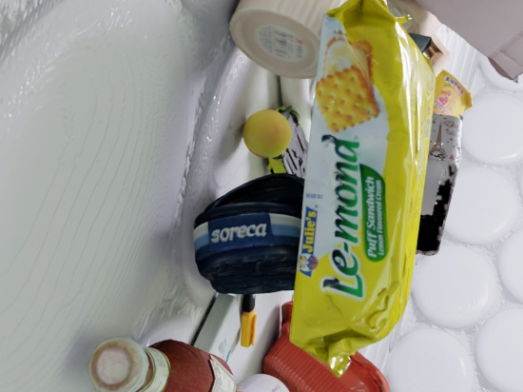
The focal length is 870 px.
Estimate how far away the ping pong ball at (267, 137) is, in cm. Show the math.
Endpoints: (242, 134), (292, 134)
Real size ≈ 4.1 cm
Size in the image = 292 − 242 = 50 px
Depth = focal length × real size ÷ size in the image = 870 × 4.1 ÷ 50 = 71.3 cm
